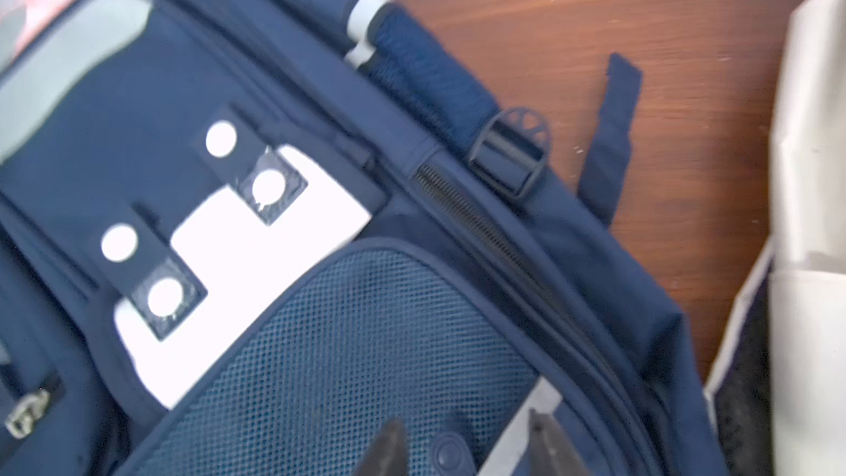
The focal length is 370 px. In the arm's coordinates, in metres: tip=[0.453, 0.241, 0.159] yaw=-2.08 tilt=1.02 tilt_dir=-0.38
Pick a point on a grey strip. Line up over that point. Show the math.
Grey strip: pixel (106, 22)
Where the gripper would land: (472, 442)
Offset right in the picture ≈ -0.184 m
Offset up in the picture ≈ 0.184 m
Picture right, in the arm's axes = (cos(yaw), sin(yaw)) = (cos(-2.08), sin(-2.08)) = (-0.487, -0.873)
Picture up, in the arm's axes = (-sin(yaw), cos(yaw)) = (0.873, -0.487)
Move = offset right * picture right + offset up * picture up = -0.184 * (-0.487, -0.873) + 0.184 * (0.873, -0.487) = (0.250, 0.071) m
Goal = tip + move = (0.453, 0.241) + (0.250, 0.071) = (0.703, 0.312) m
Distance to move = sqrt(0.250^2 + 0.071^2) = 0.260 m
Lined up before the move (within 0.02 m)? 0.260 >= 0.02, so no
